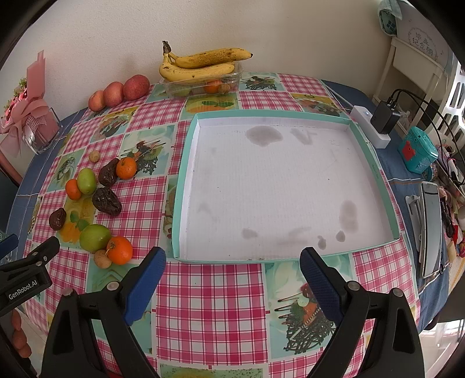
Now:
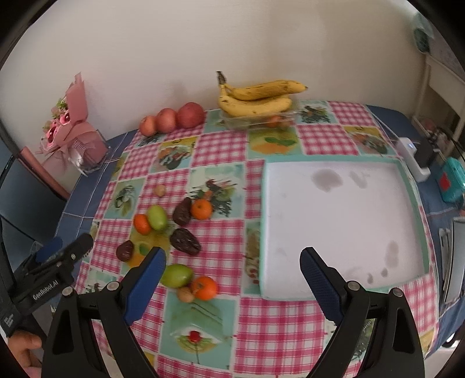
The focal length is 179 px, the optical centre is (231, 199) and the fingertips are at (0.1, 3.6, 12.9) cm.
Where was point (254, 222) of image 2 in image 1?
[176, 177]
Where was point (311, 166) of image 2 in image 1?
[247, 123]
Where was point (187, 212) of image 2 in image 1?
[112, 171]
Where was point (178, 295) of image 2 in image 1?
[95, 259]
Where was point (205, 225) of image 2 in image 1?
[130, 184]
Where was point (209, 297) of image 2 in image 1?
[123, 261]
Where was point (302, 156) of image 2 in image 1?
[235, 111]
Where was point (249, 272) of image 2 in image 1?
[167, 232]
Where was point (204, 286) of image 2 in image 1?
[116, 246]
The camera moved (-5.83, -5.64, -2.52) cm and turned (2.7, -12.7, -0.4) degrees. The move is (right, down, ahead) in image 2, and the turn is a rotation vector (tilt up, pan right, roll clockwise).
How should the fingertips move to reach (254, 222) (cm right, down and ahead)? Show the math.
Match in image 1: (176, 177)
Lens distortion: small
With the camera's turn undone = (176, 177) rotated by (-2.7, 12.7, 0.4) degrees = (218, 186)
Disparity in x = 218 − 254 = -36 px
Pixels from centre = 218 − 231 = -13 px
Depth = (focal length × move right − pixels from centre × move ahead) / disparity = (179 × (-5.83) − (-13) × (-2.52)) / (-36) = (-1043.57 − 32.76) / (-36) = -1076.33 / (-36) = 29.9 cm
Right of the camera = (x − centre x) × depth / focal length = (254 − 231) × 29.9 / 179 = 3.8 cm
Down from the camera = (y − centre y) × depth / focal length = (222 − 199) × 29.9 / 179 = 3.8 cm
Offset = (right, down, depth) − fingertips = (3.8, 3.8, 29.9) − (0.1, 3.6, 12.9) = (3.7, 0.2, 17.0) cm
If I closed now, would that point be between the fingertips? no
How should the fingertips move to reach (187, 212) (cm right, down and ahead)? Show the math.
Match in image 1: (112, 171)
Lens distortion: too large to triangulate
Estimated depth ≈ 30.6 cm
Right of the camera ≈ -7.7 cm
Down from the camera ≈ 2.1 cm
Offset = (right, down, depth) − fingertips = (-7.7, 2.1, 30.6) − (0.1, 3.6, 12.9) = (-7.8, -1.5, 17.7) cm
If I closed now, would that point be between the fingertips? no
